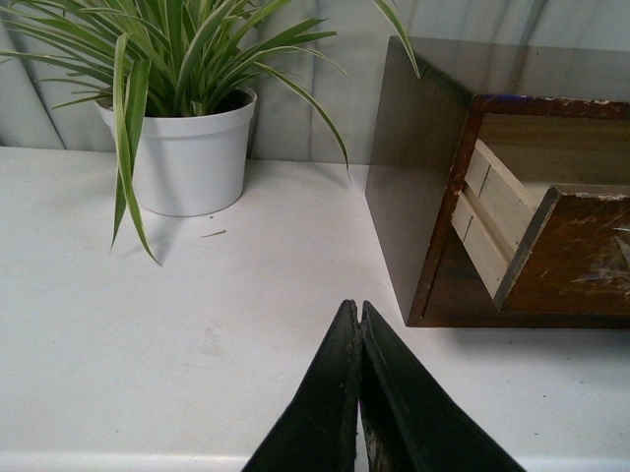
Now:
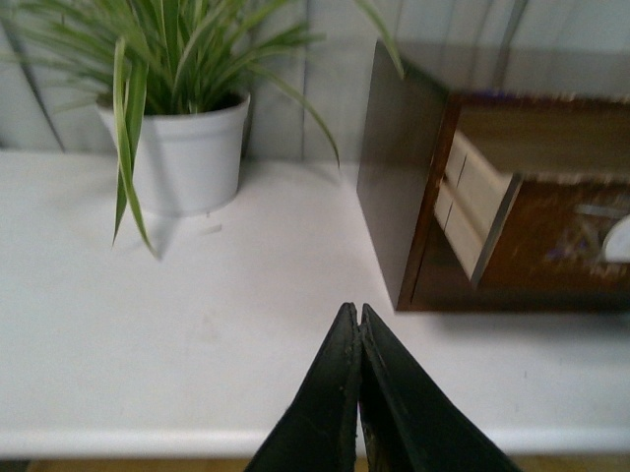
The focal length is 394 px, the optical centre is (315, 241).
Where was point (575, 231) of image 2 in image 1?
[612, 251]
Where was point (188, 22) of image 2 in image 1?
[193, 16]
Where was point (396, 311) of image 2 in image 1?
[407, 323]
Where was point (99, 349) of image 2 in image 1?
[95, 361]
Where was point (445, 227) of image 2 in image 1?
[464, 240]
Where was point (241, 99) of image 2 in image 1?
[247, 98]
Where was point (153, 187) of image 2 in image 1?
[154, 188]
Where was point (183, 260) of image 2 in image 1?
[185, 265]
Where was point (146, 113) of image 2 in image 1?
[147, 111]
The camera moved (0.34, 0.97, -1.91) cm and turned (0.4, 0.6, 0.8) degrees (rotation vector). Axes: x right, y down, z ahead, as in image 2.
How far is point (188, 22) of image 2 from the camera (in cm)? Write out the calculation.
Match in image 1: (193, 16)
Lens distortion: small
Corrected for the turn = (193, 16) rotated by (-0.4, -0.6, -0.8) degrees = (186, 21)
Disparity in x = 186 - 188 = -2 px, too small to triangulate
Estimated depth ~ 42.4 cm
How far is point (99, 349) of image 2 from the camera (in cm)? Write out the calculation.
Match in image 1: (95, 361)
Lens distortion: small
Corrected for the turn = (95, 361) rotated by (-0.4, -0.6, -0.8) degrees = (91, 368)
Disparity in y = 368 - 349 = 19 px
Pixels from centre = 368 - 241 = 127 px
Depth = (focal length * move down - pixels from centre * move ahead) / disparity = (394 * 0.97 - 127 * (-1.91)) / 19 = (382.18 - (-242.57)) / 19 = 624.75 / 19 = 32.9 cm
